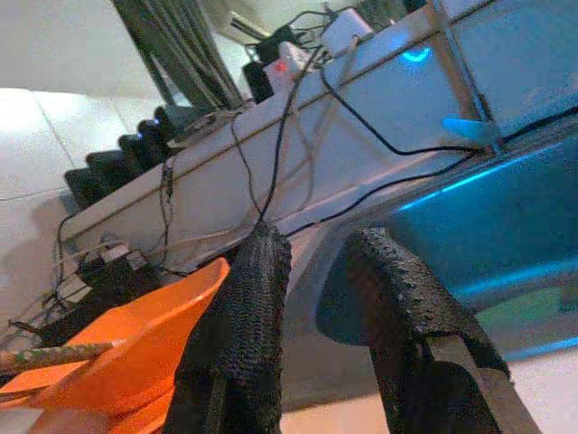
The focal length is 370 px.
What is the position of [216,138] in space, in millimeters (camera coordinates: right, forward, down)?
(-133, 655, -141)

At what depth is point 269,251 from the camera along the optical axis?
8.8 cm

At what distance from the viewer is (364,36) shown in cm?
53.5

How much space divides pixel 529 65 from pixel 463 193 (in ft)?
0.684

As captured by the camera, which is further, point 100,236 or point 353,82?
point 100,236

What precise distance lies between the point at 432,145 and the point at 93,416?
0.535 m

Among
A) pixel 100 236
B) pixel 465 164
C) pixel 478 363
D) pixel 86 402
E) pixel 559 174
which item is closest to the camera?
pixel 478 363

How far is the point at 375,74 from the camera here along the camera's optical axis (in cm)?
55.4

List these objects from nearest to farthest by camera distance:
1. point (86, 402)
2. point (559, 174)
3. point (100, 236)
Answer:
point (86, 402), point (559, 174), point (100, 236)

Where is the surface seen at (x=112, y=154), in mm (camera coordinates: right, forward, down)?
(-433, 888, -154)

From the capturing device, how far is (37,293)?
2.658ft

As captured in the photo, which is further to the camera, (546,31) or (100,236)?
(100,236)

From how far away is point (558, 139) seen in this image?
454mm

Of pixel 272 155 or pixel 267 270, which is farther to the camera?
pixel 272 155

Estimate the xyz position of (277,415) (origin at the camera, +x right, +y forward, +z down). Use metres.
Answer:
(-0.003, 0.071, 0.038)

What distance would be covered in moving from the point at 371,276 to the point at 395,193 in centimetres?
52.6

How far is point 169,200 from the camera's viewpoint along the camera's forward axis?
73.0 centimetres

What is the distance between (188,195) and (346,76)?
0.372 m

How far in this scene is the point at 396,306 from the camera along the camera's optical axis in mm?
69

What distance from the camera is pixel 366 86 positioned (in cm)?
56.3

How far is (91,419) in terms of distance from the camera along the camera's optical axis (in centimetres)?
27.4

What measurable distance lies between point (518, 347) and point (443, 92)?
46.9 cm

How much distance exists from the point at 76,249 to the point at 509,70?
3.191ft
